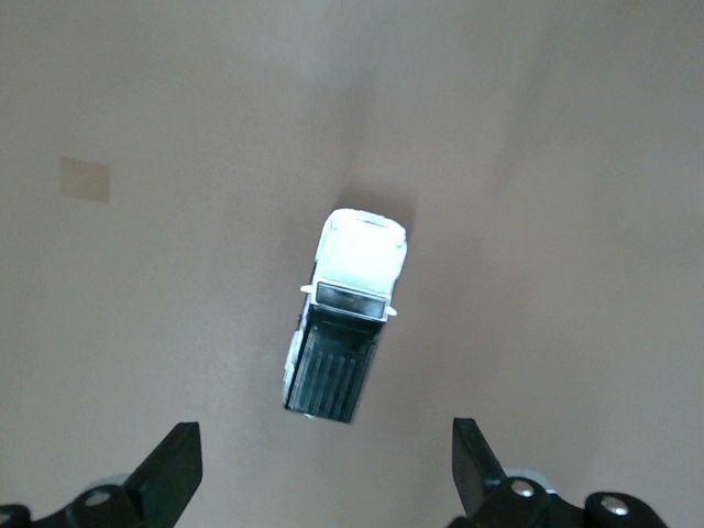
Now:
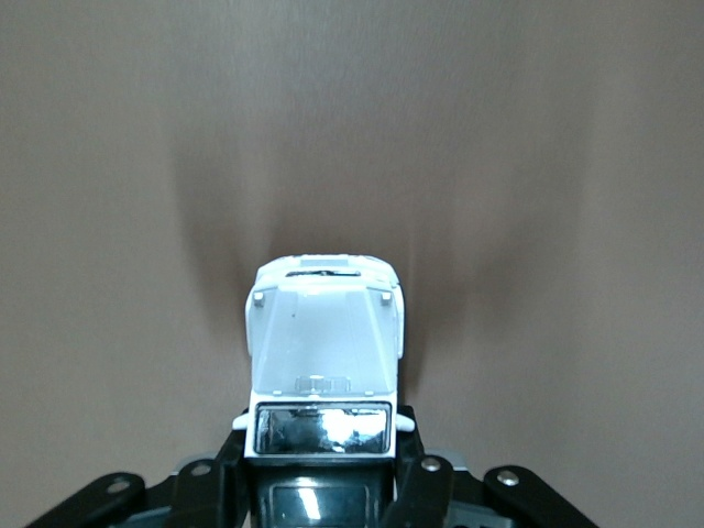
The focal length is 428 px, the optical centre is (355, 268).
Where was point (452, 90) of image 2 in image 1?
[382, 389]
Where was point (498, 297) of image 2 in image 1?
[380, 474]
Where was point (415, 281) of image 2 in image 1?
[343, 458]
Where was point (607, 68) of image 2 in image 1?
[453, 398]
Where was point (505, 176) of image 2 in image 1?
[397, 427]
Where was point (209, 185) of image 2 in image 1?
[258, 397]
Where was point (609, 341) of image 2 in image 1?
[427, 504]
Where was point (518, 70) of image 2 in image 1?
[414, 389]
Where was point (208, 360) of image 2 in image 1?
[231, 467]
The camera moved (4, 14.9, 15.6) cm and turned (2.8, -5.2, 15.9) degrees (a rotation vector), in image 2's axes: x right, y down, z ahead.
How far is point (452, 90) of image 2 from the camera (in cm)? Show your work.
In image 1: (382, 389)
Lens distortion: small
With the camera's turn undone = (382, 389) rotated by (-2.8, 5.2, -15.9) degrees = (458, 396)
Parallax in y = 396 - 90 = 306 px
Pixels from centre = 396 - 268 = 128 px
Depth = (focal length * move down - pixels from centre * move ahead) / parallax = (428 * 14.9 - 128 * 15.6) / 306 = (6377.2 - 1996.8) / 306 = 4380.4 / 306 = 14.3 cm
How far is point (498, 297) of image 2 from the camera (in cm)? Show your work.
In image 1: (380, 474)
Lens distortion: small
With the camera's turn undone = (380, 474) rotated by (-2.8, 5.2, -15.9) degrees = (481, 483)
Parallax in y = 483 - 297 = 186 px
Pixels from centre = 483 - 268 = 215 px
Depth = (focal length * move down - pixels from centre * move ahead) / parallax = (428 * 14.9 - 215 * 15.6) / 186 = (6377.2 - 3354) / 186 = 3023.2 / 186 = 16.3 cm
